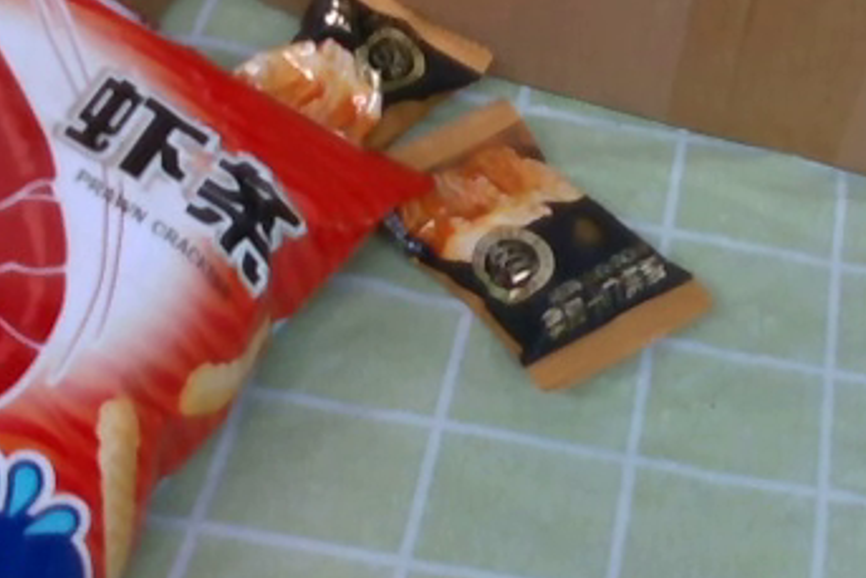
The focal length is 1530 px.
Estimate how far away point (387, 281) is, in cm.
40.3
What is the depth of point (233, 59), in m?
0.448
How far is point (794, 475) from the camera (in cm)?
38.3
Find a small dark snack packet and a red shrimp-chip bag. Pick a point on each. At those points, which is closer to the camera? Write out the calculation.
Small dark snack packet: pixel (571, 289), depth ≈ 38.8 cm
Red shrimp-chip bag: pixel (79, 223), depth ≈ 30.9 cm
Compare the depths: 30.9 < 38.8
Closer: red shrimp-chip bag
